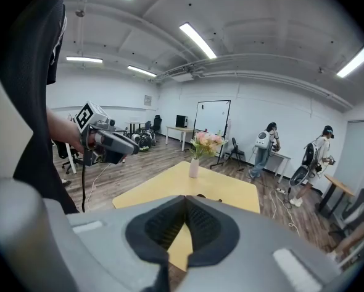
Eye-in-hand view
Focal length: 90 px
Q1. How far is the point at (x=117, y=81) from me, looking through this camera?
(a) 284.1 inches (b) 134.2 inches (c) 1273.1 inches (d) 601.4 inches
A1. (b)

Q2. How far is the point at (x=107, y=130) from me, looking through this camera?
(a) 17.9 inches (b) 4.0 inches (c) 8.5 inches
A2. (c)

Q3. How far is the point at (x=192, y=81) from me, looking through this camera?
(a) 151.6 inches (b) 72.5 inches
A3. (a)

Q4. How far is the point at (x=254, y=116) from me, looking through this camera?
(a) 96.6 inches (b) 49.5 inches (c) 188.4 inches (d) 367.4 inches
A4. (a)

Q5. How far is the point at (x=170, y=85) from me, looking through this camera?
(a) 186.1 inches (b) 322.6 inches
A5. (a)

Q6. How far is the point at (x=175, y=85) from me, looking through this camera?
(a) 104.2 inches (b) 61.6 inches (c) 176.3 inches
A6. (c)

